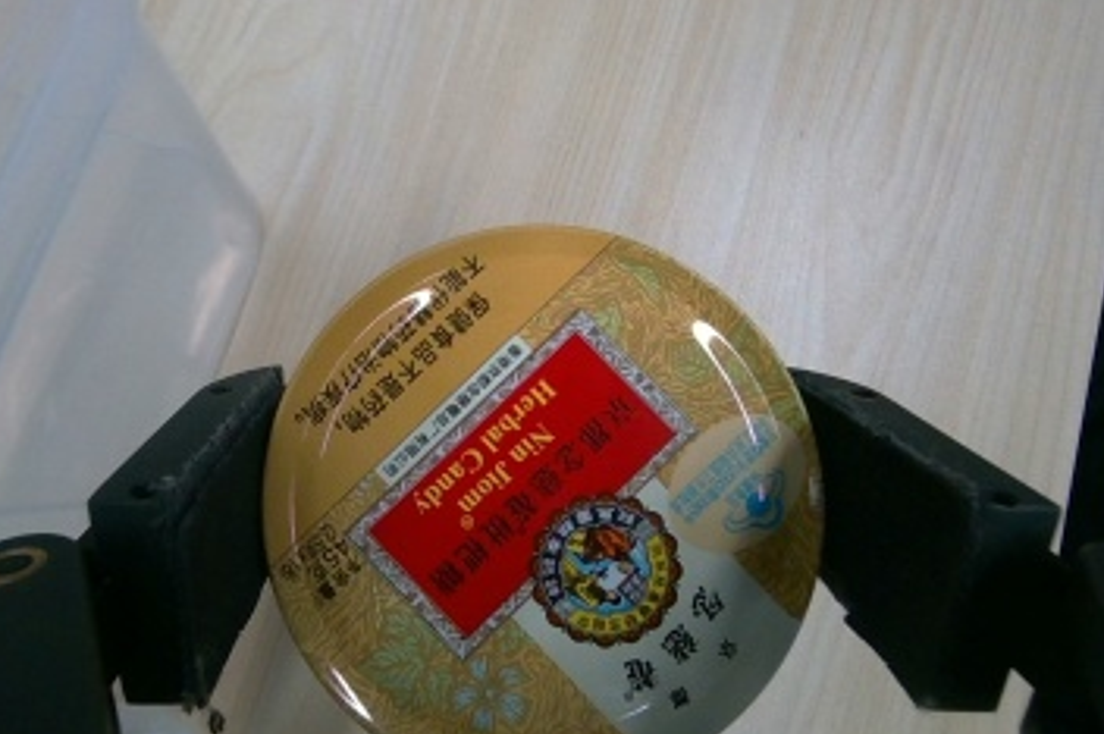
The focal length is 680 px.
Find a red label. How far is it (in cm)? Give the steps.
Location: (575, 434)
Edges: (417, 584), (624, 383)
Span in pixels = sqrt((624 - 417)**2 + (584 - 383)**2) = 289 px
True span ~ 3.3 cm
Distance = focal length * true span / span in pixels = 680 * 3.3 / 289 = 7.8 cm
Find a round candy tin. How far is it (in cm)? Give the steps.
Location: (541, 515)
Edges: (268, 483), (817, 483)
Span in pixels = 817 - 268 = 549 px
True span ~ 6.6 cm
Distance = focal length * true span / span in pixels = 680 * 6.6 / 549 = 8.2 cm
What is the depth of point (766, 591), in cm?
7.9
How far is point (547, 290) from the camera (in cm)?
8.1
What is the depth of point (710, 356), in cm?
8.1
